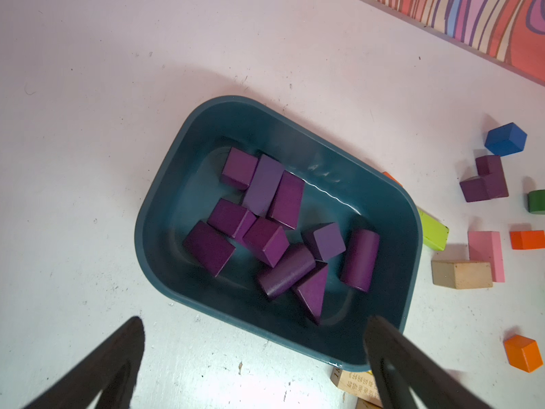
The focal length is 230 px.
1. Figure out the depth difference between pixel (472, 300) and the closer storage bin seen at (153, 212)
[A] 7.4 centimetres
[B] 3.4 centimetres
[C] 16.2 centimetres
C
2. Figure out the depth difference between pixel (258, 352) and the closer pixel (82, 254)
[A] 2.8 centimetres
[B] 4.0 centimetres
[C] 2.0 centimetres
B
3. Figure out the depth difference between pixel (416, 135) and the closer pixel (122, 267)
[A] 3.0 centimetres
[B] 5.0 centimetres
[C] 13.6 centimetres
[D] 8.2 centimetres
C
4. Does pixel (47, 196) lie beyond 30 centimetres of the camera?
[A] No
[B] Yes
A
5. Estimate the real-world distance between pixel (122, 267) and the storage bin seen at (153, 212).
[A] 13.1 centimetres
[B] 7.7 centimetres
B
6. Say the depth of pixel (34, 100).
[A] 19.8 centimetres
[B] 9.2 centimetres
A
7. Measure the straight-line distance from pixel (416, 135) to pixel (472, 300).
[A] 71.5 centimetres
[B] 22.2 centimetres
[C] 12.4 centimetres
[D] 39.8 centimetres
B
